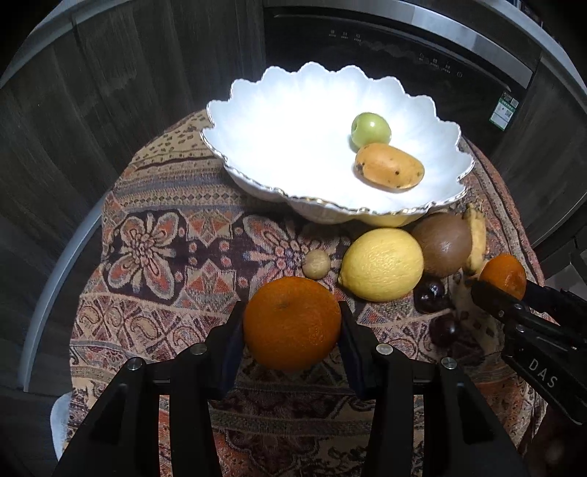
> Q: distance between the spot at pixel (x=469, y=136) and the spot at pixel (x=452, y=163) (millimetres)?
315 mm
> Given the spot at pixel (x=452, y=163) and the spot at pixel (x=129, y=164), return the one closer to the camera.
the spot at pixel (x=452, y=163)
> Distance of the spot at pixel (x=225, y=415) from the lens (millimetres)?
126 mm
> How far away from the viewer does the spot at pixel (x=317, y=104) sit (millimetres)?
272 mm
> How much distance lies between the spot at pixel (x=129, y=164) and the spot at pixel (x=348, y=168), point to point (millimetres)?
305 mm
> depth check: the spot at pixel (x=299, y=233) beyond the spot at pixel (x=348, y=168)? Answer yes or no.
no
